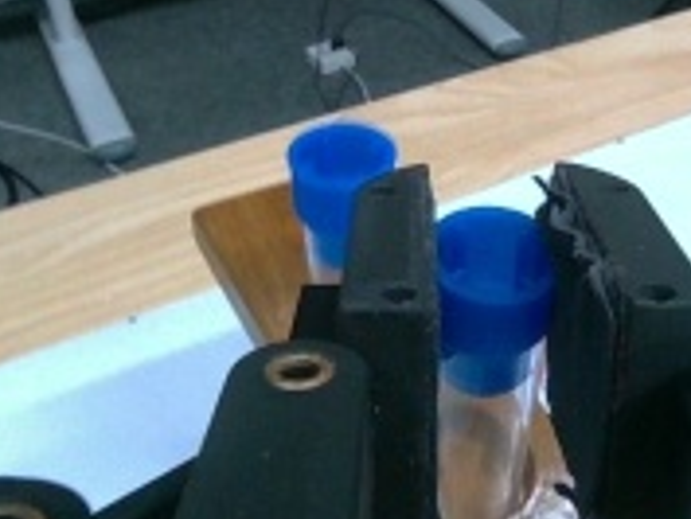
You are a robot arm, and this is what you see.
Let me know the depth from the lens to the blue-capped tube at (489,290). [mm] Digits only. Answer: 90
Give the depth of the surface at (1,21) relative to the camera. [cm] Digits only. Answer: 171.0
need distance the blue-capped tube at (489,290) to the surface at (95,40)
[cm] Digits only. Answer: 167.4
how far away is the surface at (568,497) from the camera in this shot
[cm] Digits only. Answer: 10.6
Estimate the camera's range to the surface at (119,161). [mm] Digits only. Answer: 1368
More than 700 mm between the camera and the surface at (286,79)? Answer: Yes.
